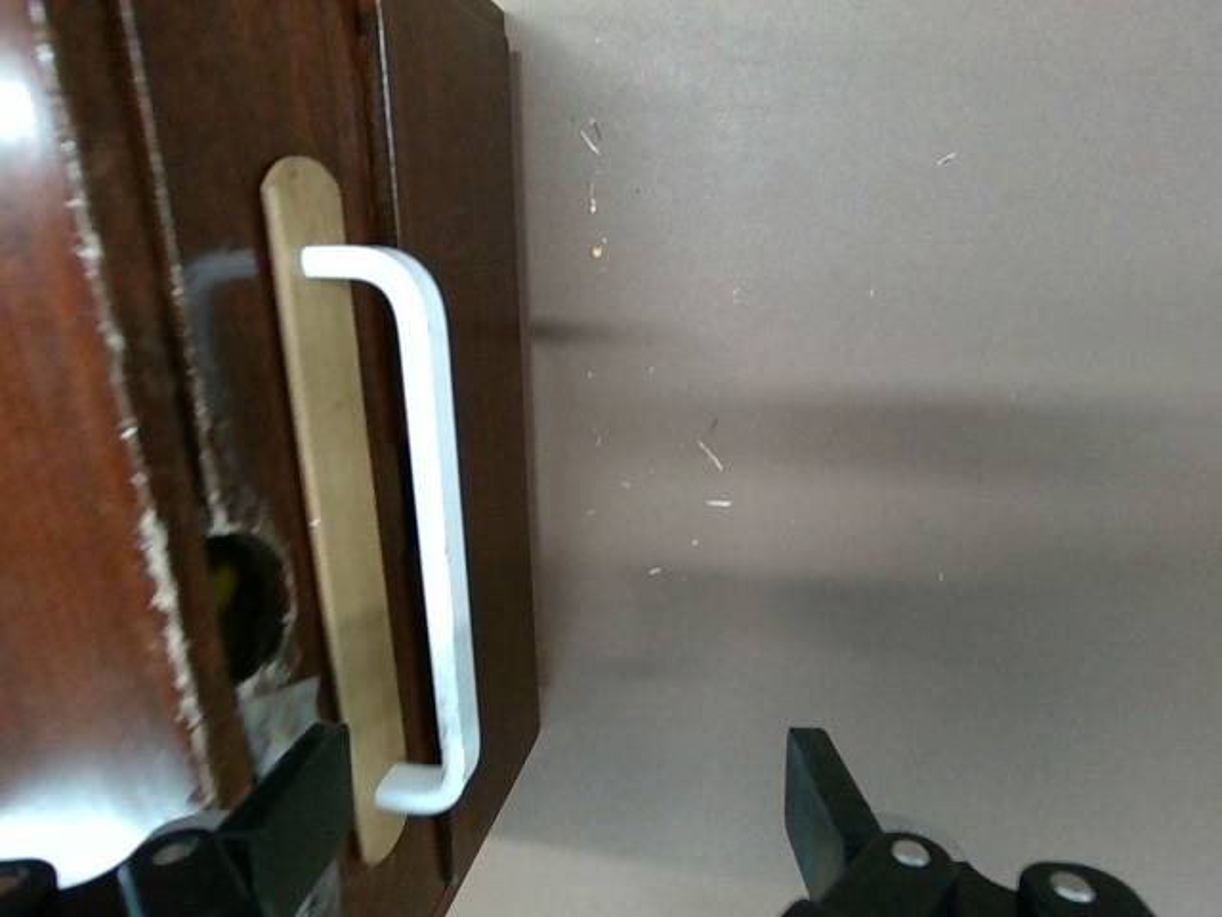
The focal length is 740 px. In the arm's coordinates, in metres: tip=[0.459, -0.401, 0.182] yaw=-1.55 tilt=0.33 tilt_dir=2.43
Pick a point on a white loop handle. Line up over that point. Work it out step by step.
White loop handle: pixel (436, 553)
Spot straight below the gripper: (686, 469)
Gap right in the image ≈ -0.044 m
Gap up in the image ≈ 0.029 m (as if seen from straight overhead; perspective puts the point's pixel below the landing spot)
Image right, in the arm's axes = (cos(yaw), sin(yaw)) = (cos(-1.55), sin(-1.55)) = (0.021, -1.000)
Image up, in the arm's axes = (-sin(yaw), cos(yaw)) = (1.000, 0.021)
Move = gap right · image right + gap up · image up = -0.044 · (0.021, -1.000) + 0.029 · (1.000, 0.021) = (0.028, 0.045) m
Goal = tip + move = (0.459, -0.401) + (0.028, 0.045) = (0.487, -0.356) m
Length of the move = √(0.028² + 0.045²) = 0.053 m
Lined up before the move (within 0.02 m)? 0.053 ≥ 0.02, so no
